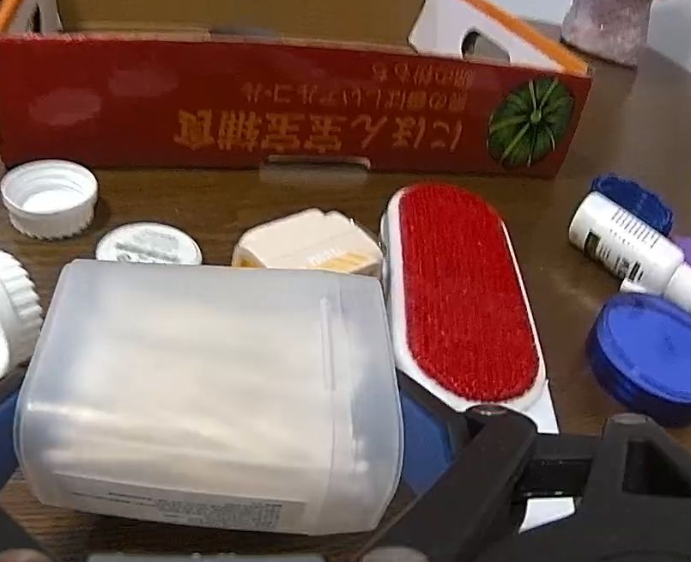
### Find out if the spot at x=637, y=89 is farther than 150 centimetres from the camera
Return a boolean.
false

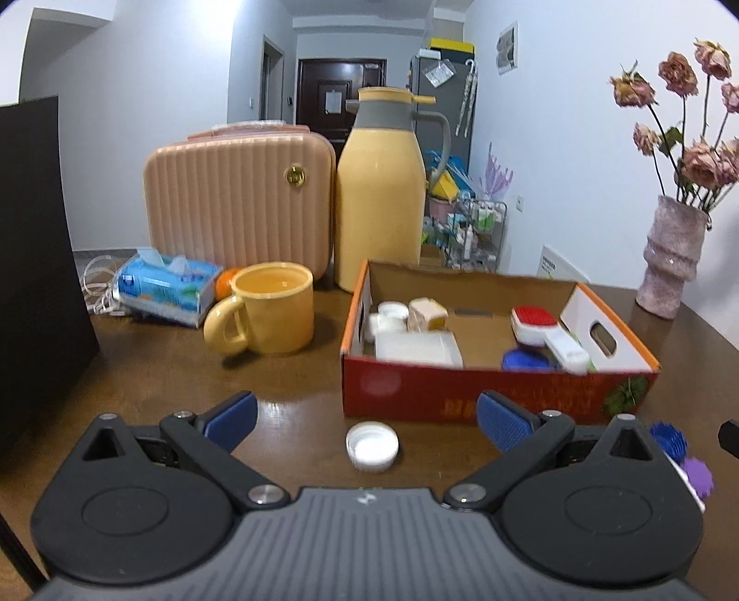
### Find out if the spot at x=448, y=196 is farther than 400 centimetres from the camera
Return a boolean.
false

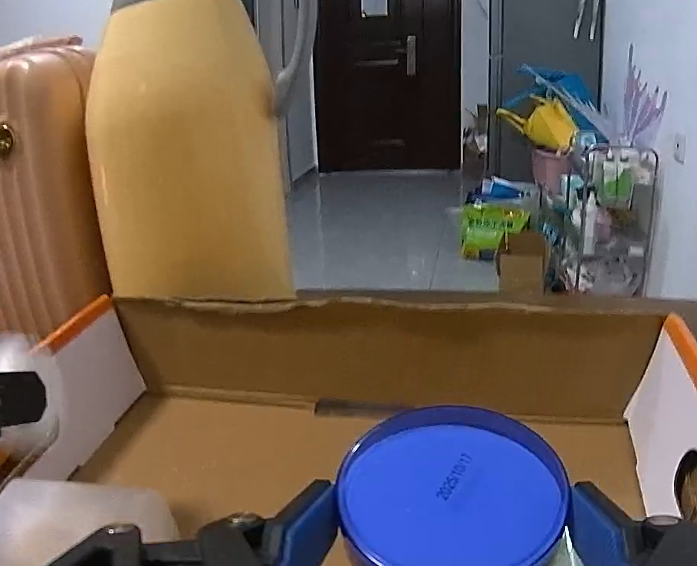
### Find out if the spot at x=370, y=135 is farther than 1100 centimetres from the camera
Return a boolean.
false

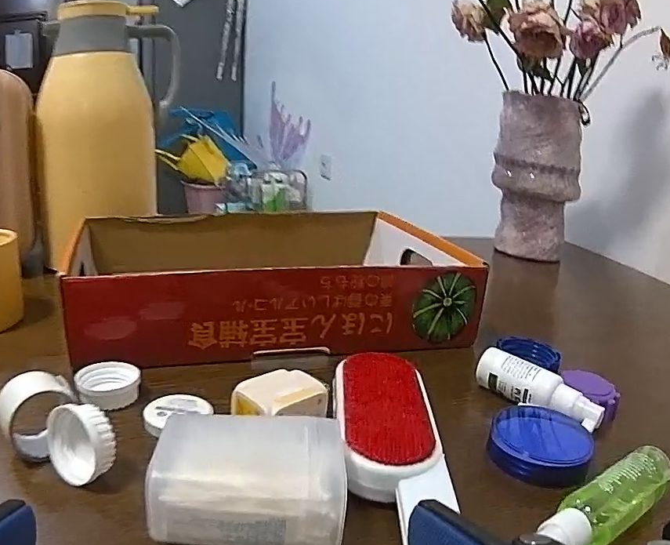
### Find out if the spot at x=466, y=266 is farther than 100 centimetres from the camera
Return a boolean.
false

